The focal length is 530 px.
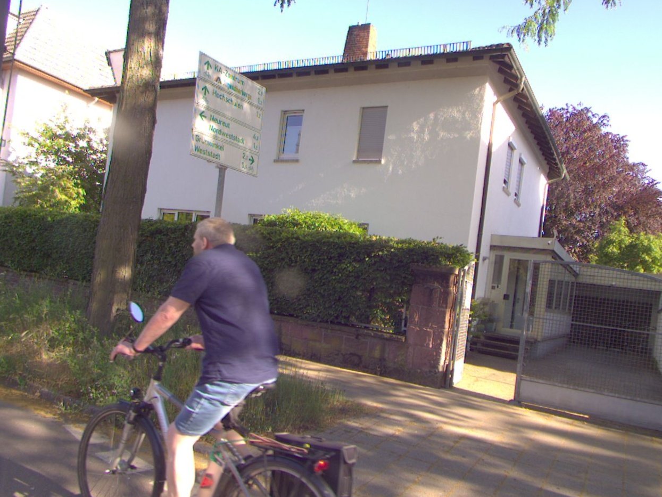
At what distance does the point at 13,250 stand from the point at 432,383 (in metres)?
11.4

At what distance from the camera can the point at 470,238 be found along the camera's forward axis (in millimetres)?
12830

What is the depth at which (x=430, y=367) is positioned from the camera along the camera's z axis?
779cm

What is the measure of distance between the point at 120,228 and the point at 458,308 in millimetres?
4843

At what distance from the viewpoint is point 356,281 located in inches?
334

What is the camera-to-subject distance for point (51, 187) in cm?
2003

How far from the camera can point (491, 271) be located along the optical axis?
1453cm

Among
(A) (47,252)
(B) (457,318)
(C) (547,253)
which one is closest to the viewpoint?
(B) (457,318)

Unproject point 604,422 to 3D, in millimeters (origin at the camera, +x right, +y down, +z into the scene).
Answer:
(3693, 2257, 6800)

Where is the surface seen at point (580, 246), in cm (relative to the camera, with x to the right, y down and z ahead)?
(2067, -11, 4278)

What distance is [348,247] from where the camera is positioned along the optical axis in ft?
28.7

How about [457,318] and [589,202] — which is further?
[589,202]

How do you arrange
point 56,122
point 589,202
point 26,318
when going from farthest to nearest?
point 589,202 → point 56,122 → point 26,318

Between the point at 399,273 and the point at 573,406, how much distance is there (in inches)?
121

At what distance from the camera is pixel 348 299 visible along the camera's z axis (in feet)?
28.1

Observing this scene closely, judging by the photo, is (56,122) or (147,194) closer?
(147,194)

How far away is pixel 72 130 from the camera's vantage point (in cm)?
2274

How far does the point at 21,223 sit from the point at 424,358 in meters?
11.0

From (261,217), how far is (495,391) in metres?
9.84

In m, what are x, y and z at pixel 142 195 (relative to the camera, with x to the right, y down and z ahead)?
(-2.34, -0.63, 6.74)

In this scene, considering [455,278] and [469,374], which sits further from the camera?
[469,374]

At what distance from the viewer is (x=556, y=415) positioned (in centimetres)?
689

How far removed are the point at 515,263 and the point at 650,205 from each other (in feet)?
113
